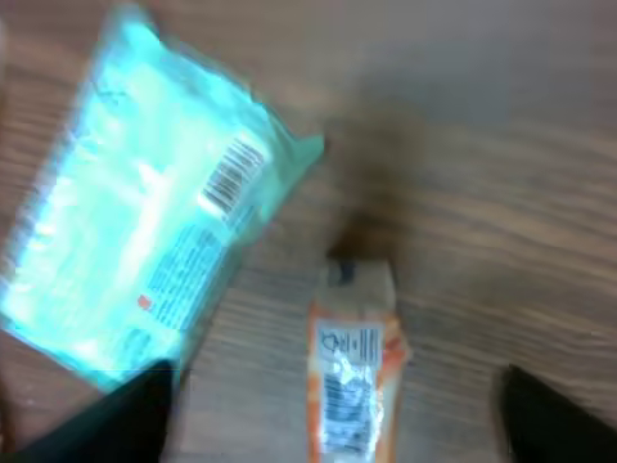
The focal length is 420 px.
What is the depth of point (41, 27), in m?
0.16
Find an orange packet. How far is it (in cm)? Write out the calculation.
Location: (360, 351)
Opposite edges: (309, 362), (405, 362)
Size in pixels = 405 - 309 = 96 px
Physical size ≈ 2.7 cm
Depth = focal length · physical size / size in pixels = 420 · 2.7 / 96 = 11.8 cm
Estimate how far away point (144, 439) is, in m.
0.08
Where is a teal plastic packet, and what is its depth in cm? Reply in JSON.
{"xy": [178, 165], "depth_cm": 14.3}
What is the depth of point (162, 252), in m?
0.15
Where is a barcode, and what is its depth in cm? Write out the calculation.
Location: (237, 171)
Opposite edges: (214, 204), (251, 148)
Size in pixels = √((251 - 214)² + (204 - 148)²) = 67 px
Physical size ≈ 2.4 cm
Depth = focal length · physical size / size in pixels = 420 · 2.4 / 67 = 15.0 cm
